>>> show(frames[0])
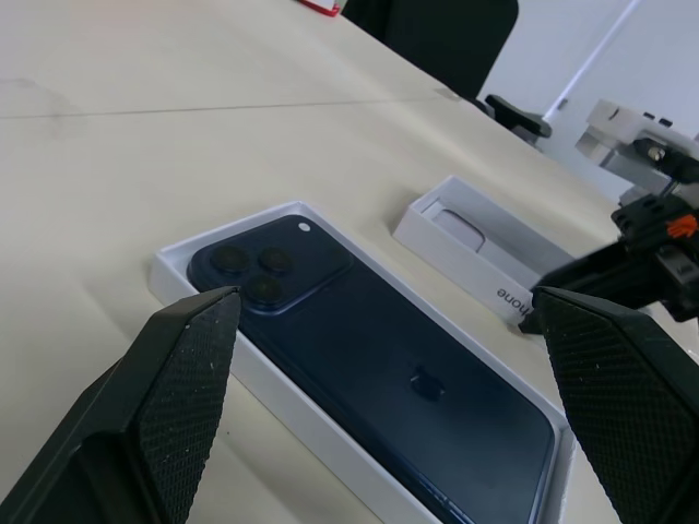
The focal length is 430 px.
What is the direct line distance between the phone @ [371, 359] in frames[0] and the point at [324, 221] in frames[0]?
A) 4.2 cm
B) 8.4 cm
B
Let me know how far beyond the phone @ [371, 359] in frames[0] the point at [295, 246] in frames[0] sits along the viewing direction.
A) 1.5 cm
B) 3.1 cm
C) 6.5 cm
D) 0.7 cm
B
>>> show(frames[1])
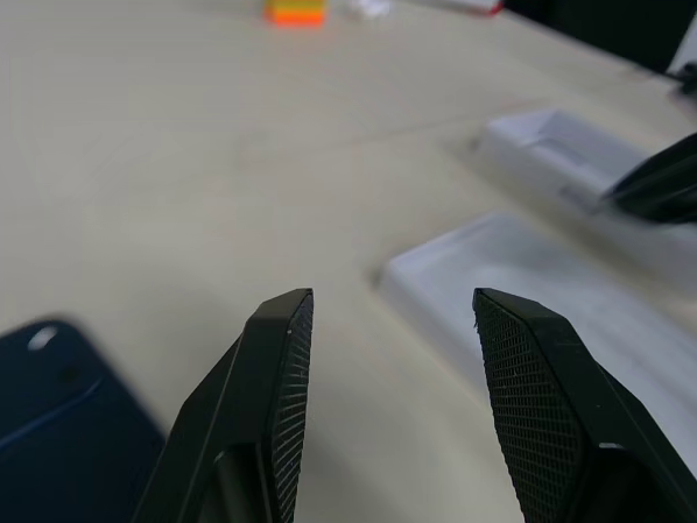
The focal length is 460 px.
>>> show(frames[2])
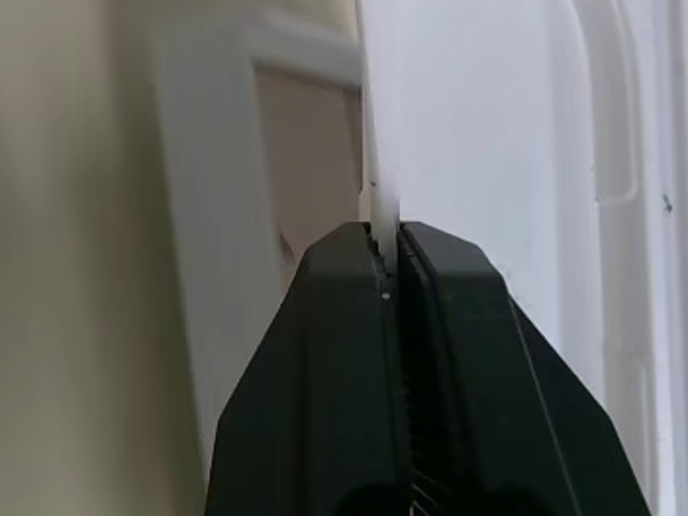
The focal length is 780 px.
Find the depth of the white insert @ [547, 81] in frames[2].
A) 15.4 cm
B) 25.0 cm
A
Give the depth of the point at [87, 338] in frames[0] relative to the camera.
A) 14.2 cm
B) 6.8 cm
A
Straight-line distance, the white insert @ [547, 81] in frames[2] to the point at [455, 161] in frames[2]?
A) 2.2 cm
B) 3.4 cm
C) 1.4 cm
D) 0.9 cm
B
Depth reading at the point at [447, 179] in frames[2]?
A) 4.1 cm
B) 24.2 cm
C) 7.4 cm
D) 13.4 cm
D
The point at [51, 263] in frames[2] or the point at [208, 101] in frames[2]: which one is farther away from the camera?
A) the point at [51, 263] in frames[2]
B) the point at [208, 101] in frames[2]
B
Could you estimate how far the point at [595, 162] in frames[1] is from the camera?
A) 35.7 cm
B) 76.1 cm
A
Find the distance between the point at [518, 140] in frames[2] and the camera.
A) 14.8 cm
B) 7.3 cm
A
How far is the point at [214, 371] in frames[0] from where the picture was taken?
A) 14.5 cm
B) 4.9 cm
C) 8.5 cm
C
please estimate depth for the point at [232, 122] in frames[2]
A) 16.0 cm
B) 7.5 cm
A
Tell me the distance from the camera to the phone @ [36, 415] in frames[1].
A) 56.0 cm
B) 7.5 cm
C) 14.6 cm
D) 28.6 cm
C
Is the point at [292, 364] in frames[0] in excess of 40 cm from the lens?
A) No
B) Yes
A
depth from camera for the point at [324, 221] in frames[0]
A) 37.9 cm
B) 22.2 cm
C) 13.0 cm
B
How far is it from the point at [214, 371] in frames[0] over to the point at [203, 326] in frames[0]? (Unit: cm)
1.0 cm.
